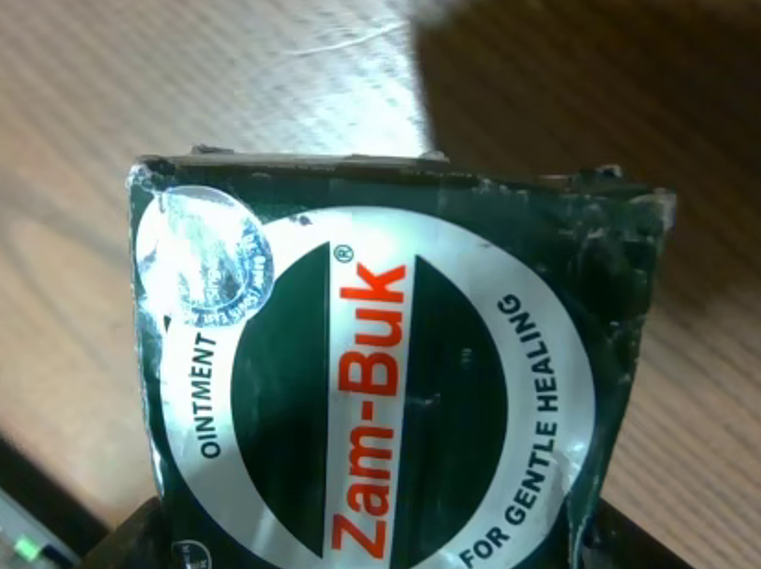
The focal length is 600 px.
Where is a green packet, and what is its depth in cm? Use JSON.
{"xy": [391, 302], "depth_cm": 6.5}
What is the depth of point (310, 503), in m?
0.075
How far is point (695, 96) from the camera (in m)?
0.092
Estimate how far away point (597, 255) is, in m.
0.060
